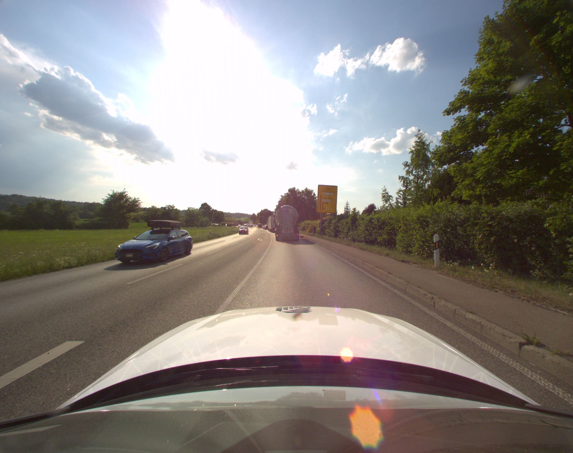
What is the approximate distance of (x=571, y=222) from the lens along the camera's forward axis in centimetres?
434

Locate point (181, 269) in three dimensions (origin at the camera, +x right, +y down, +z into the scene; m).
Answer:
(-4.01, 1.60, 7.87)

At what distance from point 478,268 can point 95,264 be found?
14.1 m

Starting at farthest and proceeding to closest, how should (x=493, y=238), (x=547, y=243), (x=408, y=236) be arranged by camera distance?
(x=408, y=236) > (x=493, y=238) > (x=547, y=243)

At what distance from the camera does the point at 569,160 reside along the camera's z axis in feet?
17.2

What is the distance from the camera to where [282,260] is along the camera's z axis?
32.4 feet

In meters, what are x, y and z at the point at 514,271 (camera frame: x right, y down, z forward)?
(5.72, 1.16, 5.46)

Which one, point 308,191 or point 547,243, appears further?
point 308,191

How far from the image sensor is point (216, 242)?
20749 mm

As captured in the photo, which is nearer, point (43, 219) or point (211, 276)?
point (211, 276)

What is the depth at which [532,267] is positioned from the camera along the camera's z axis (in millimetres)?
5078

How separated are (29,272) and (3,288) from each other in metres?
2.14

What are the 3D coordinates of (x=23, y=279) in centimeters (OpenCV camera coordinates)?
(-812, 163, 651)

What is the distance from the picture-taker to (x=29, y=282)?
20.3 ft

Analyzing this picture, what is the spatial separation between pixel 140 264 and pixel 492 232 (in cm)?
1220

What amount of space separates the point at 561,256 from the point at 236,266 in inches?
346

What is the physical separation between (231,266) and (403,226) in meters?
8.05

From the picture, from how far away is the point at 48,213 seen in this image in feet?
116

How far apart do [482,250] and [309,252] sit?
7.98 metres

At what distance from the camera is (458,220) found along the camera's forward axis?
6904mm

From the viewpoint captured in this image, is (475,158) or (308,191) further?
(308,191)

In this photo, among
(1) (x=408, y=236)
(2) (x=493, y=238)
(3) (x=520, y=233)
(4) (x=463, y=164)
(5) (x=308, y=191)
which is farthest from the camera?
(5) (x=308, y=191)

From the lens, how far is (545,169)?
22.3 ft
